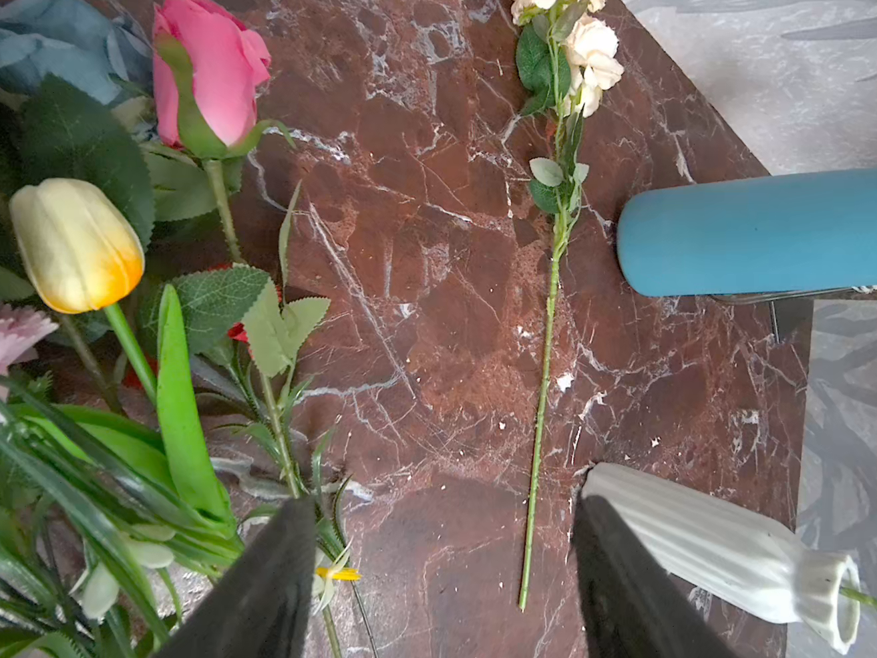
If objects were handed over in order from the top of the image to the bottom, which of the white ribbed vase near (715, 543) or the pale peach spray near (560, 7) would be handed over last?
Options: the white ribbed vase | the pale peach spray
the white ribbed vase

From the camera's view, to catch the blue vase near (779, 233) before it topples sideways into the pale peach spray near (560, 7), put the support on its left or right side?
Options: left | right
left

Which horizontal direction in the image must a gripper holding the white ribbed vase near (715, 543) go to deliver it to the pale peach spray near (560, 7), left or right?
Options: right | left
left

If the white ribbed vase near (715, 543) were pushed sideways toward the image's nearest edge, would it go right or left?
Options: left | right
right

